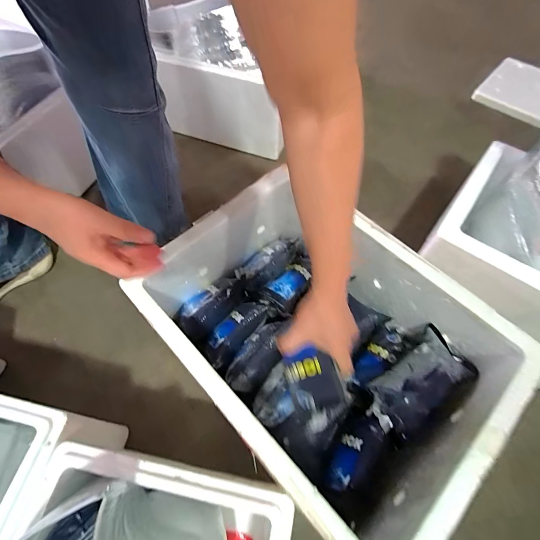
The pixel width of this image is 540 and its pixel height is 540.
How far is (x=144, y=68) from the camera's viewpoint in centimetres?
40.5

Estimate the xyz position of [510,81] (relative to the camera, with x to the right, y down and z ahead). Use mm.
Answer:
(919, -720, 1229)

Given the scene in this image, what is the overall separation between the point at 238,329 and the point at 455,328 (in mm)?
362

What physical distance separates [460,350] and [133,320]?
702mm

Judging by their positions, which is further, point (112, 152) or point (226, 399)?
point (112, 152)

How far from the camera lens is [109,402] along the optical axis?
2.175ft

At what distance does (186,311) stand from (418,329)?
0.422 metres

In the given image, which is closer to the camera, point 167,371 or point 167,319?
point 167,319

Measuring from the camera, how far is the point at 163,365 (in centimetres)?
70.8

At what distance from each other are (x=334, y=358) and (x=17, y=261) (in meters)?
0.745

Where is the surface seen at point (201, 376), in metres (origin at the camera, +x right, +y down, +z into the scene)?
(-0.087, 0.134, 0.405)

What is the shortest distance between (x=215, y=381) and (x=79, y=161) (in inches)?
31.85

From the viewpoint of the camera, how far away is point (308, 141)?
32.2 centimetres

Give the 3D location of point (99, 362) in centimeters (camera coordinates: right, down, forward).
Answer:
(-38.7, 20.9, 72.8)

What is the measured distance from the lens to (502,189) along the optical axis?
2.154 ft

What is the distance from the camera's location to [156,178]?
512 mm

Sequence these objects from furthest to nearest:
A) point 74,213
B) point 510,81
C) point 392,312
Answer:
1. point 510,81
2. point 392,312
3. point 74,213

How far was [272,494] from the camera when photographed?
0.404 m

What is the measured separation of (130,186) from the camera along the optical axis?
51.3 centimetres

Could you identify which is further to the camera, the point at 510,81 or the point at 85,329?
the point at 510,81

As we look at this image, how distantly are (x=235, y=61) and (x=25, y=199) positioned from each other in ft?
2.750

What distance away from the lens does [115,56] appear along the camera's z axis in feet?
1.255

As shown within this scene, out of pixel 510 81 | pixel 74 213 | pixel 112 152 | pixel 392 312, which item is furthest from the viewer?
pixel 510 81
